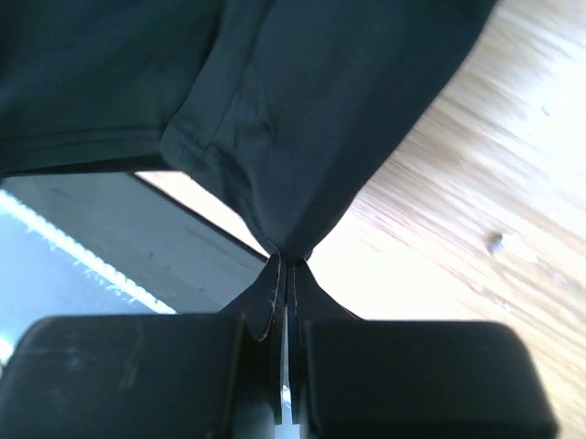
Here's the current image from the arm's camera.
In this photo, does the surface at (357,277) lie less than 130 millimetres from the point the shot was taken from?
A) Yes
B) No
B

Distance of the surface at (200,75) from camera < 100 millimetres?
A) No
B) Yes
A

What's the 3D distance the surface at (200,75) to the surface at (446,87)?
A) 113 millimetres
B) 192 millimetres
A

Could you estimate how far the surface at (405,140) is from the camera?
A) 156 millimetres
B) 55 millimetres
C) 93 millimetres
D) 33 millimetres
A

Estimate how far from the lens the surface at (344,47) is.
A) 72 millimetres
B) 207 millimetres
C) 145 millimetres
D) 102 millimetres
C

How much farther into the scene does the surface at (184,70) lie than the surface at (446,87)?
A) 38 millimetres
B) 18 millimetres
A

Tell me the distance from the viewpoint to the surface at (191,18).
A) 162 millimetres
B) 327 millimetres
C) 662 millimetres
A

